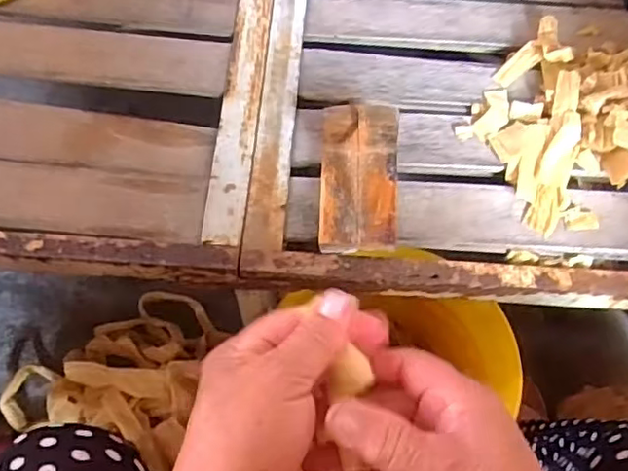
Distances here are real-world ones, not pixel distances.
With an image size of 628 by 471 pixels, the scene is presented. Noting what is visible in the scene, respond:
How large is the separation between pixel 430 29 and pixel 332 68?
11.2 cm

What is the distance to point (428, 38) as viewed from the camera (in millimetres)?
612

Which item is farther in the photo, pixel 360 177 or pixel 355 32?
pixel 355 32

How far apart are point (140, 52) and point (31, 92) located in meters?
0.458

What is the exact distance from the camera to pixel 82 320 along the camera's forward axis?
86.4 cm

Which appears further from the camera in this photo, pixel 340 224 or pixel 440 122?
pixel 440 122

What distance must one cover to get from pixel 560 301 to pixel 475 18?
0.297 meters

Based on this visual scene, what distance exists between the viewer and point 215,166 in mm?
542

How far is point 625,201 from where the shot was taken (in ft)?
1.701

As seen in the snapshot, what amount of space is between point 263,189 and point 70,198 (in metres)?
0.160

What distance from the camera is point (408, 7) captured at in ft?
2.065

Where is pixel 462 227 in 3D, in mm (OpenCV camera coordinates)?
(125, -7, 517)

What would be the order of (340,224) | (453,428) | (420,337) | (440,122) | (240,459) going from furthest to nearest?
(420,337)
(440,122)
(340,224)
(453,428)
(240,459)

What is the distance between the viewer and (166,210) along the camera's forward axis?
20.93 inches

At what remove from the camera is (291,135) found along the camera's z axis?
0.556 m

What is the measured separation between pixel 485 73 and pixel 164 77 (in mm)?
303

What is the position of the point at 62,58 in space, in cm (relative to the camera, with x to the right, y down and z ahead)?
(-23.7, -16.7, 59.6)

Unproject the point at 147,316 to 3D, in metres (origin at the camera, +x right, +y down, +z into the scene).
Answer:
(-0.222, 0.109, 0.839)

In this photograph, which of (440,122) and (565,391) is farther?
(565,391)

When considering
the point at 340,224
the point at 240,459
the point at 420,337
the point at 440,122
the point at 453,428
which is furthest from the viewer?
the point at 420,337

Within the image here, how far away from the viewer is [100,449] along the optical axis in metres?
0.364

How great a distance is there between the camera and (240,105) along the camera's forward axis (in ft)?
1.871

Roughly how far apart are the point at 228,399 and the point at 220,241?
26.1 centimetres
